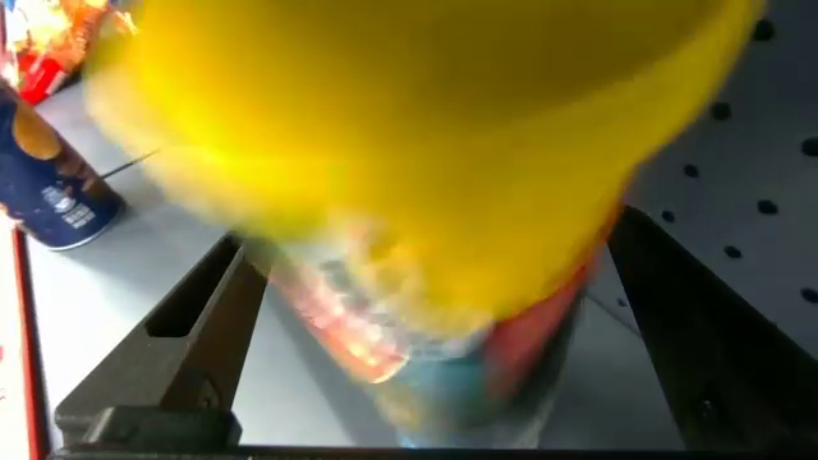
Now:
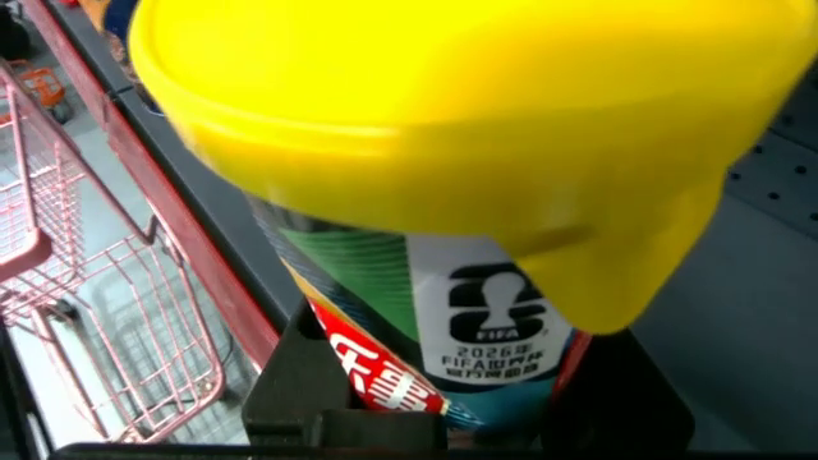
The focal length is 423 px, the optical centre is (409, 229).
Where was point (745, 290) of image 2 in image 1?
out of view
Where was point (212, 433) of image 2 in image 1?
out of view
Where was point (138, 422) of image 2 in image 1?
out of view
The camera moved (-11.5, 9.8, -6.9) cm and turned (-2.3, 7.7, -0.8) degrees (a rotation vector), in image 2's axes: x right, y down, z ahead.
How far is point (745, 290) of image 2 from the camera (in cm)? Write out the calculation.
Same point in image 1: out of view, so can't triangulate
Depth by eye ≈ 24.1 cm
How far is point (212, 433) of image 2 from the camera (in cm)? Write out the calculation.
Same point in image 1: out of view, so can't triangulate
Depth by eye ≈ 103.5 cm
